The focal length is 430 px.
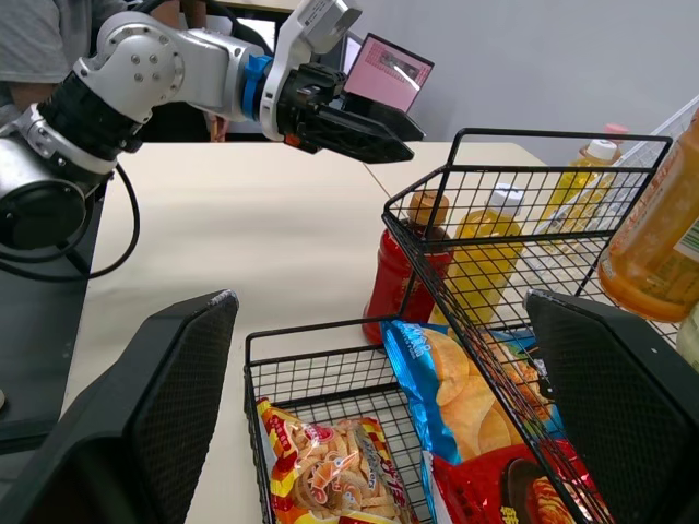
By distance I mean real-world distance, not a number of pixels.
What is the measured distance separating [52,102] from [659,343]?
35.9 centimetres

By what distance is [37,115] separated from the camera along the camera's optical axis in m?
0.288

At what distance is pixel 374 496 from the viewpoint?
9.47 inches

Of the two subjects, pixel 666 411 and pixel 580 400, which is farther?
pixel 580 400

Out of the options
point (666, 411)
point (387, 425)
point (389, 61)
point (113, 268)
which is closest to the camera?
point (666, 411)

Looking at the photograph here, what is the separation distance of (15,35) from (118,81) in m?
0.875

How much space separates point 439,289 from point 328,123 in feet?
0.535

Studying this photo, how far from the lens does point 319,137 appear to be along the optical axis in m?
0.313

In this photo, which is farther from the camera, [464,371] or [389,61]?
[389,61]

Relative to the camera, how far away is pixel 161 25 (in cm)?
29.8

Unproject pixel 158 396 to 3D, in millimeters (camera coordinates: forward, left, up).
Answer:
(62, 29, -19)

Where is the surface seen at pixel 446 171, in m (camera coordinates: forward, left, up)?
(0.246, -0.053, 0.054)

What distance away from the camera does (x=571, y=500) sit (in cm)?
12.7

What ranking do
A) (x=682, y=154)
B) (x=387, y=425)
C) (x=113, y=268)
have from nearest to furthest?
1. (x=682, y=154)
2. (x=387, y=425)
3. (x=113, y=268)

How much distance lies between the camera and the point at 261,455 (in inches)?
9.86

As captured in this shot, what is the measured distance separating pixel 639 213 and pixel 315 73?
230mm

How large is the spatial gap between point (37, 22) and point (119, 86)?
0.870m

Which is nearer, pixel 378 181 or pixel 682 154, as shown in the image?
pixel 682 154

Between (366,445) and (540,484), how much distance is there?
0.102m

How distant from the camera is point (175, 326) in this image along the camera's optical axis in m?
0.073

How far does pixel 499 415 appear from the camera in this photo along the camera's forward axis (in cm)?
26.1

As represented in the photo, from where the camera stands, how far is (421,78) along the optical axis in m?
1.149

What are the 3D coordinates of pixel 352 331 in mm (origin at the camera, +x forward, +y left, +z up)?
(405, 1, -63)
